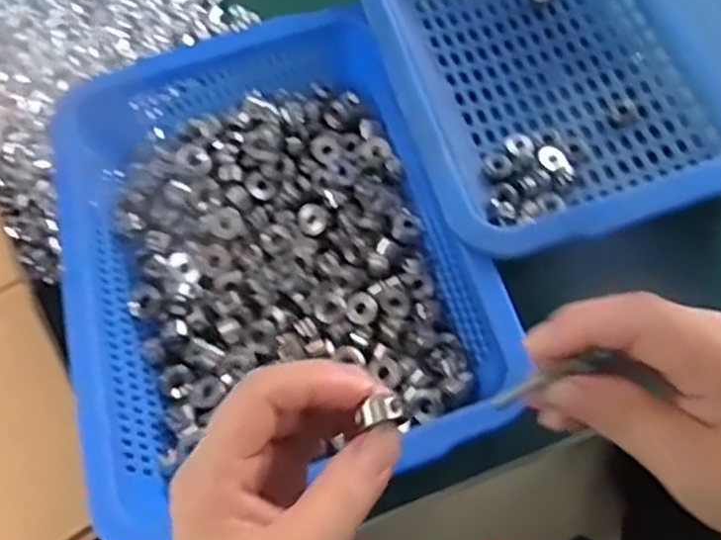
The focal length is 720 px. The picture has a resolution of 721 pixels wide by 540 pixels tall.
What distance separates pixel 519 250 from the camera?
39.9 cm

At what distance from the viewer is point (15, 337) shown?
455mm

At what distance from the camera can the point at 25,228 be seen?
0.55 metres

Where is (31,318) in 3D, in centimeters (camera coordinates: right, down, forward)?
(-19.8, 2.7, 46.2)

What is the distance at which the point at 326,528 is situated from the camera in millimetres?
271

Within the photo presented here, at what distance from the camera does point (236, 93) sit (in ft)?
1.71

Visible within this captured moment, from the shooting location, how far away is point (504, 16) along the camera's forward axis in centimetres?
58.7

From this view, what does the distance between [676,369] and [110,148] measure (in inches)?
15.30

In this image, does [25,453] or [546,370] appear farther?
[25,453]

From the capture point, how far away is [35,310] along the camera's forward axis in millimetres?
465

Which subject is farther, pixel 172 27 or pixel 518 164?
pixel 172 27

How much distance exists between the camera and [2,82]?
23.27 inches

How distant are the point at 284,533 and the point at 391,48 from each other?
29.8 cm

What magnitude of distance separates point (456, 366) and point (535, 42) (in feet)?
1.00

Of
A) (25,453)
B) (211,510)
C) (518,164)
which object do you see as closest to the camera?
(211,510)

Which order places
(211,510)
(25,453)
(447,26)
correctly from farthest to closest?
(447,26)
(25,453)
(211,510)

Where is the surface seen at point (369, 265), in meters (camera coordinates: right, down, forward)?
(0.008, -0.004, 0.469)

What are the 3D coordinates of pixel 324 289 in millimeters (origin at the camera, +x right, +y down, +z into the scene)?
(-21, 11, 476)

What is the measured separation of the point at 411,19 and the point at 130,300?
1.046 feet

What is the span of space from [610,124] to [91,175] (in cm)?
37.4

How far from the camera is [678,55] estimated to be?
0.53 metres

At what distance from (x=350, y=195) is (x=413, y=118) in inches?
2.97

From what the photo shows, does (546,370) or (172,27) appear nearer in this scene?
(546,370)
